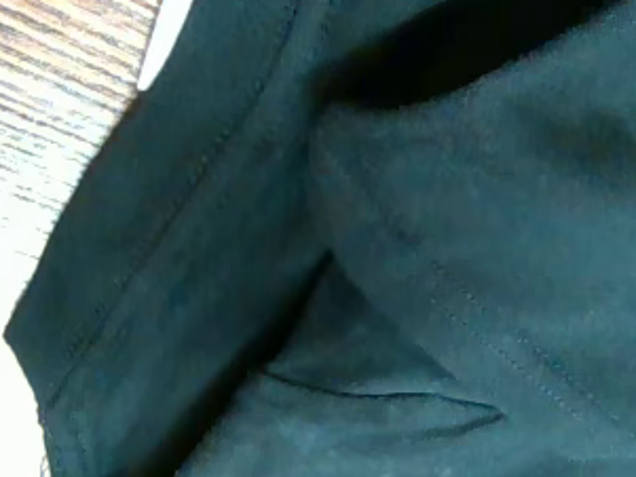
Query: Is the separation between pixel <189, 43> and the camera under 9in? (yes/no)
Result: yes
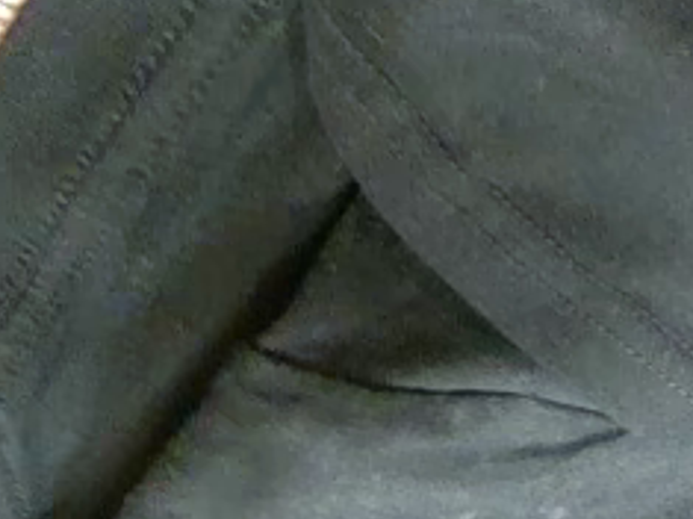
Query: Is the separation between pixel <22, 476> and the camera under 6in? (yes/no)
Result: no
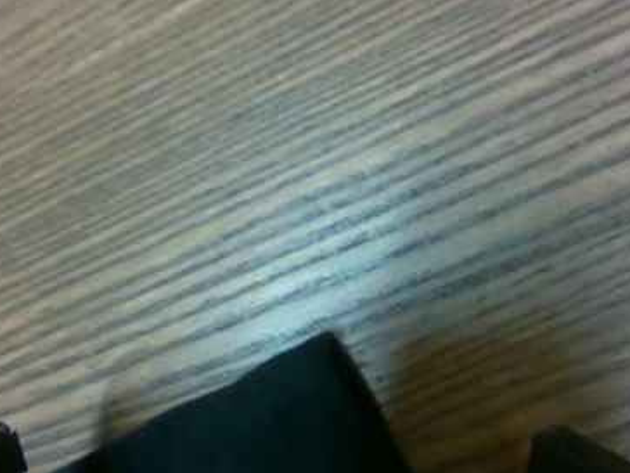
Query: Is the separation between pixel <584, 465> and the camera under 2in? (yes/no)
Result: no
